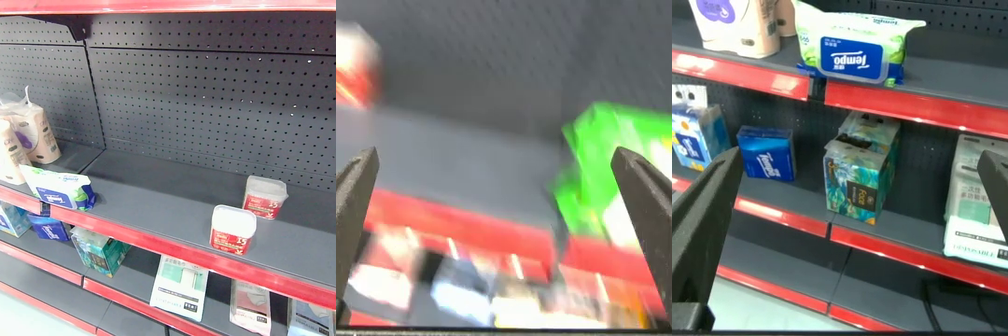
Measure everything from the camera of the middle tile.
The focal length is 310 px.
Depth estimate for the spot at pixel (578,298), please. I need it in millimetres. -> Maybe 588 mm.
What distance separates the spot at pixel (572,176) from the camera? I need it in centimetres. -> I'd estimate 27.6 cm.
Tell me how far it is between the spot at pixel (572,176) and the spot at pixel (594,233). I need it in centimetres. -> About 5.1 cm.
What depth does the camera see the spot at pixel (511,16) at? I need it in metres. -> 0.440 m.
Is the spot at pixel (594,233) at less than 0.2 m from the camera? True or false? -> False.
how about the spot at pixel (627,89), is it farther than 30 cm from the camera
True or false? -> True.
